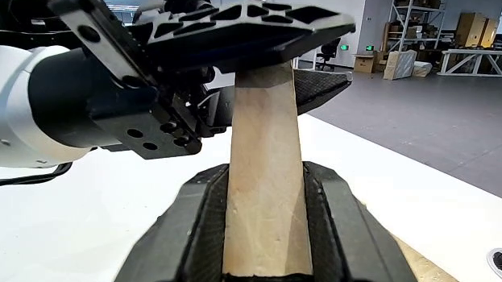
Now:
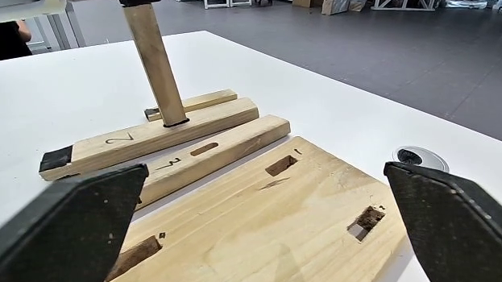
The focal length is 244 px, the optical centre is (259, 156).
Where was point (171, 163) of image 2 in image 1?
hidden
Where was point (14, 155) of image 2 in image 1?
[125, 209]
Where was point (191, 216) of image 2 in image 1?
out of view
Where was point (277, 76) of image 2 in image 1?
[348, 151]
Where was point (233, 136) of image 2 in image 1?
hidden
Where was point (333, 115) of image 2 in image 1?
[413, 201]
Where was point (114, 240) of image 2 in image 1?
on the gripper
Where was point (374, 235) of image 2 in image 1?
out of view
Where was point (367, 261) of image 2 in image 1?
out of view
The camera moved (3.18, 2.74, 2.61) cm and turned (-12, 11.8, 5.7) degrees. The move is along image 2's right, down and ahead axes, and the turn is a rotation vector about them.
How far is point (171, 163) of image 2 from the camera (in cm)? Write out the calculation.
In image 1: hidden, so can't triangulate
Depth ≈ 23.4 cm
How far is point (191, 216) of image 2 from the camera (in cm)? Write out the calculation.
In image 1: out of view, so can't triangulate
Depth ≈ 18.2 cm
